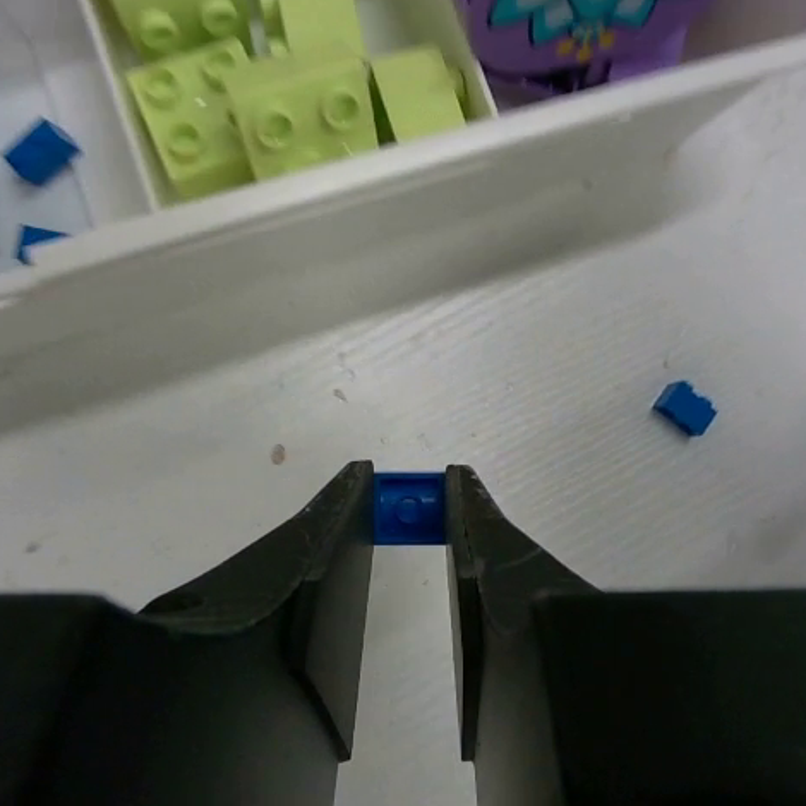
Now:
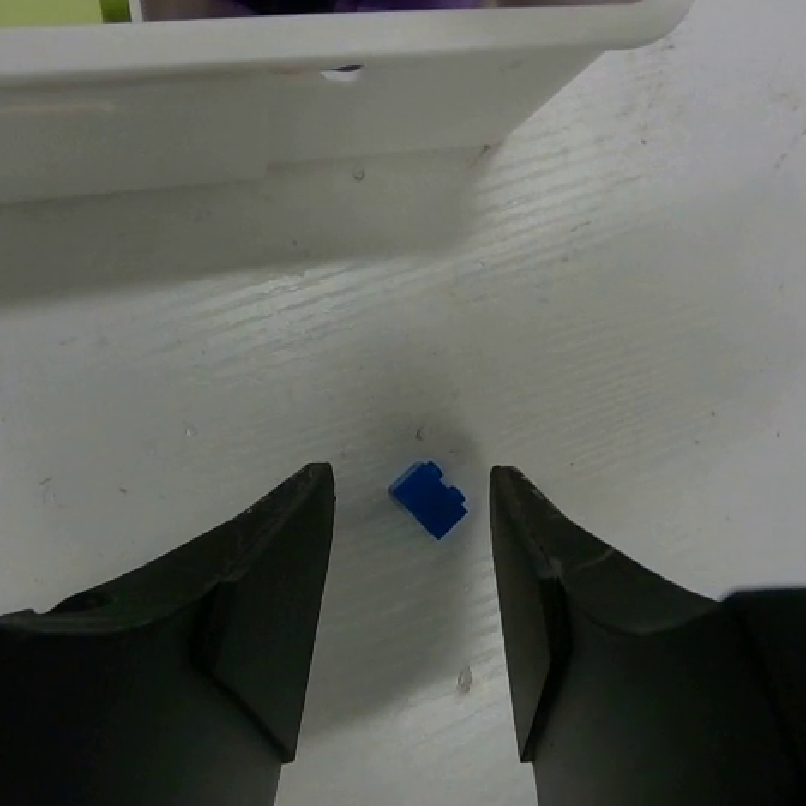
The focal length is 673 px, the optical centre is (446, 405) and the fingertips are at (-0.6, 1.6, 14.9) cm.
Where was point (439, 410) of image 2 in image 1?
[676, 345]
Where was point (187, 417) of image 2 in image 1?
[506, 376]
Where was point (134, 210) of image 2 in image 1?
[445, 238]
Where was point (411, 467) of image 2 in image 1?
[668, 387]
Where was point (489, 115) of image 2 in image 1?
[683, 128]
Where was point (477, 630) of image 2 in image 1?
[736, 502]
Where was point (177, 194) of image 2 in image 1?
[471, 222]
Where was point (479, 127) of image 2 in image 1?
[673, 137]
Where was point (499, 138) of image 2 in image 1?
[681, 141]
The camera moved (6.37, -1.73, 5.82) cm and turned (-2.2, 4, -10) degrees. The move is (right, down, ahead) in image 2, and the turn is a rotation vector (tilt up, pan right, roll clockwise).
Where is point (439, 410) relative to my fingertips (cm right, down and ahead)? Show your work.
Match in image 1: (676, 345)
Lens distortion: small
Corrected for the turn = (676, 345) rotated by (2.2, -4, 10) degrees = (634, 357)
Parallax in x = 634 - 439 = 195 px
Pixels from centre = 634 - 446 = 188 px
Depth = (focal length * move right - pixels from centre * move ahead) / parallax = (673 * 6.37 - 188 * 5.82) / 195 = (4287.01 - 1094.16) / 195 = 3192.85 / 195 = 16.4 cm
Right of the camera = (x - centre x) * depth / focal length = (439 - 446) * 16.4 / 673 = -0.2 cm
Down from the camera = (y - centre y) * depth / focal length = (410 - 405) * 16.4 / 673 = 0.1 cm
From the fingertips = (right, down, depth) - fingertips = (-0.2, 0.1, 16.4) - (-0.6, 1.6, 14.9) = (0.4, -1.5, 1.5) cm
Would closing now pinch that exact spot? no
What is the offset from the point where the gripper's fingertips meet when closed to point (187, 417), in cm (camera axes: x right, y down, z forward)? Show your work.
Match in image 1: (506, 376)
Lens distortion: small
Corrected for the turn = (506, 376) rotated by (2.2, -4, 10) degrees = (466, 357)
Parallax in x = 466 - 187 = 279 px
Pixels from centre = 466 - 446 = 20 px
Depth = (focal length * move right - pixels from centre * move ahead) / parallax = (673 * 6.37 - 20 * 5.82) / 279 = (4287.01 - 116.4) / 279 = 4170.61 / 279 = 14.9 cm
Right of the camera = (x - centre x) * depth / focal length = (187 - 446) * 14.9 / 673 = -5.7 cm
Down from the camera = (y - centre y) * depth / focal length = (417 - 405) * 14.9 / 673 = 0.3 cm
From the fingertips = (right, down, depth) - fingertips = (-5.7, 0.3, 14.9) - (-0.6, 1.6, 14.9) = (-5.1, -1.3, 0.0) cm
Would closing now pinch that exact spot? no
